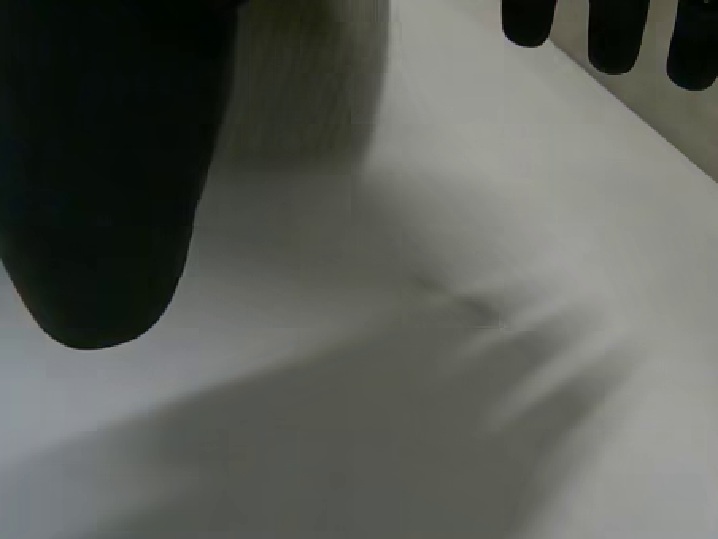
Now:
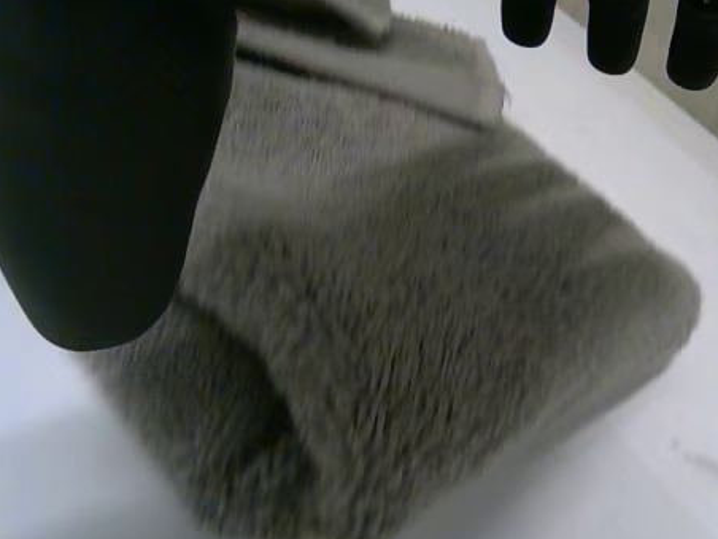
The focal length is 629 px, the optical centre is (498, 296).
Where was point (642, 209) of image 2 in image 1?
[447, 96]
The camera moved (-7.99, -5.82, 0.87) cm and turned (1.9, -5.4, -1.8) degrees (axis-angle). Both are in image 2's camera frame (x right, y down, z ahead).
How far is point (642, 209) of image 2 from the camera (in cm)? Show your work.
Same point in image 1: (447, 96)
Lens distortion: small
Without the rotation = (447, 96) rotated by (-1.9, 5.4, 1.8) degrees = (512, 119)
Parallax in x = 512 − 642 = -130 px
Pixels from centre = 512 − 498 = 14 px
Depth = (focal length × move right − pixels from centre × move ahead) / parallax = (629 × (-7.99) − 14 × 0.87) / (-130) = (-5025.71 − 12.18) / (-130) = -5037.89 / (-130) = 38.8 cm
